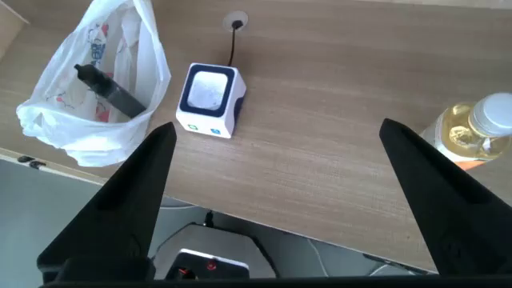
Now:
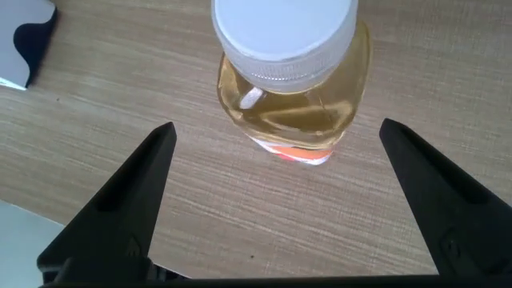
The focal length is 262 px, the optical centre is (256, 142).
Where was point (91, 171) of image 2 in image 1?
[286, 189]
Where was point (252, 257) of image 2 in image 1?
[408, 237]
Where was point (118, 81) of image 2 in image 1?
[296, 132]
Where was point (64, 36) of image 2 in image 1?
[249, 104]
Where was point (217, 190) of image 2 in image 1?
[378, 198]
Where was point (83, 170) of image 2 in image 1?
[280, 189]
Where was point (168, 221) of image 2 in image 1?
[348, 218]
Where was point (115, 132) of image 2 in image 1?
[300, 164]
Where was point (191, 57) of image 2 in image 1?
[344, 118]
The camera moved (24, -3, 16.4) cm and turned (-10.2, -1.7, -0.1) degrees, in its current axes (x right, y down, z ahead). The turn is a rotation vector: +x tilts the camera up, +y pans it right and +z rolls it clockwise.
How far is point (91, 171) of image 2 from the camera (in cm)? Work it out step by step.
Match in image 1: (286, 189)
Lens distortion: small
With the camera's turn undone = (286, 189) rotated by (10.2, 1.7, 0.1) degrees = (293, 142)
Parallax in x = 293 − 91 = 202 px
Pixels from centre = 293 − 256 = 37 px
Depth = (focal length × move right − pixels from centre × move ahead) / parallax = (262 × 24 − 37 × 16.4) / 202 = (6288 − 606.8) / 202 = 5681.2 / 202 = 28.1 cm
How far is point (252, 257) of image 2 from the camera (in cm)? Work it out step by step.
Match in image 1: (408, 237)
Lens distortion: small
With the camera's turn undone = (408, 237) rotated by (10.2, 1.7, 0.1) degrees = (411, 188)
Parallax in x = 411 − 252 = 159 px
Pixels from centre = 411 − 256 = 155 px
Depth = (focal length × move right − pixels from centre × move ahead) / parallax = (262 × 24 − 155 × 16.4) / 159 = (6288 − 2542) / 159 = 3746 / 159 = 23.6 cm
